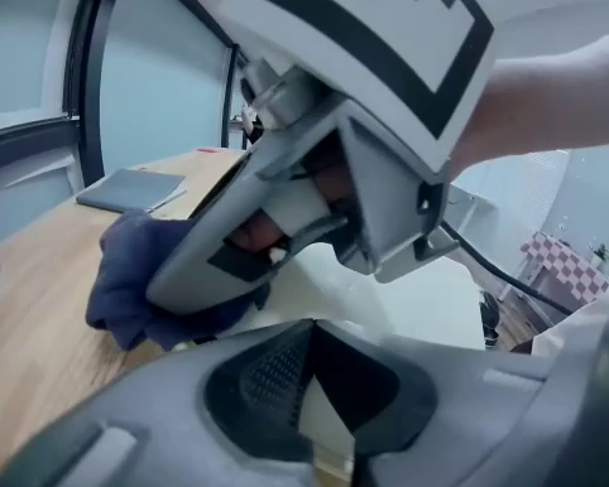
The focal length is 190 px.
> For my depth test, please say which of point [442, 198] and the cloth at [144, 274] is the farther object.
The cloth at [144, 274] is the more distant one.
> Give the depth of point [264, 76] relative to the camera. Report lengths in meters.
That's 0.083m.
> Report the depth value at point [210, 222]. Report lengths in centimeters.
The depth is 7.1cm.
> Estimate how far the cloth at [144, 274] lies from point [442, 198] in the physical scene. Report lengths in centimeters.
It comes to 16.1cm.
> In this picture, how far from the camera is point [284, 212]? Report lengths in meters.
Estimated at 0.082m.
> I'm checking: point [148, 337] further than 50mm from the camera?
Yes.
